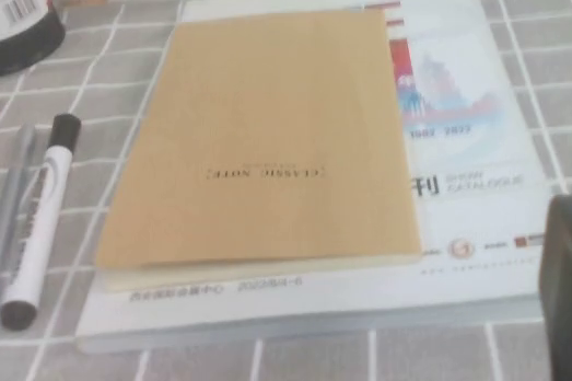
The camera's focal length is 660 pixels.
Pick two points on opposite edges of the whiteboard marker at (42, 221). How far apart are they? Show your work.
Real size ≈ 1.5 cm
Edge pixels: (27, 218), (56, 225)
Apparent size = √((56 − 27)² + (225 − 218)²) = 30 px
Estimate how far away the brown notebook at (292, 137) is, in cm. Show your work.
Real size ≈ 14.2 cm
Edge pixels: (135, 145), (400, 133)
Apparent size = √((400 − 135)² + (145 − 133)²) = 265 px
Distance from the camera = focal length × real size ÷ apparent size = 660 × 14.2 ÷ 265 = 35.4 cm
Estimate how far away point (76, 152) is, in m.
0.39
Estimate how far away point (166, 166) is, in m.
0.34
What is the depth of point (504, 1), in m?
0.48
